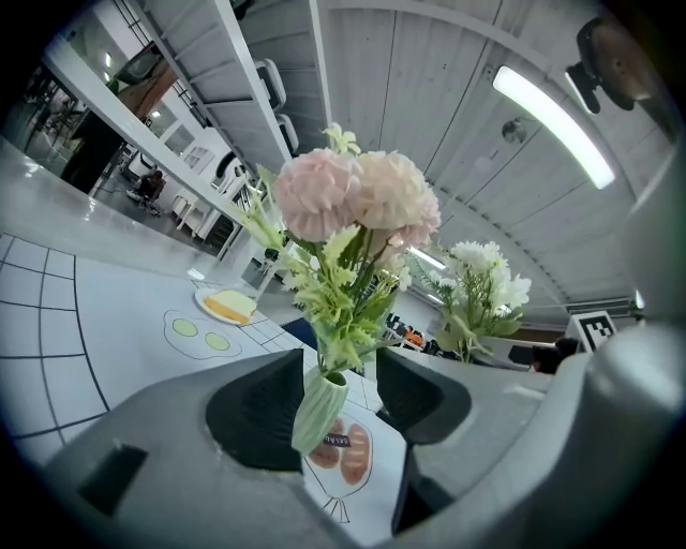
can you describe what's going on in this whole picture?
a gripper is reaching toward a small vase of artificial-looking flowers on a white surface printed with black grid lines and food drawings. more white flowers stand behind it to the right. the background is a large indoor space with a pale panelled ceiling and bright strip lights.
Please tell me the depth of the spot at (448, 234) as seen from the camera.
2.65 m.
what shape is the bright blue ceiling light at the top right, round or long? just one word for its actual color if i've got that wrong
white
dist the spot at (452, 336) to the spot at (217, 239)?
4.12 m.
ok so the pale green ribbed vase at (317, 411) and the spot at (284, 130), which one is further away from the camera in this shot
The spot at (284, 130).
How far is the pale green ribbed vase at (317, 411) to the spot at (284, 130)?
1.28 m.
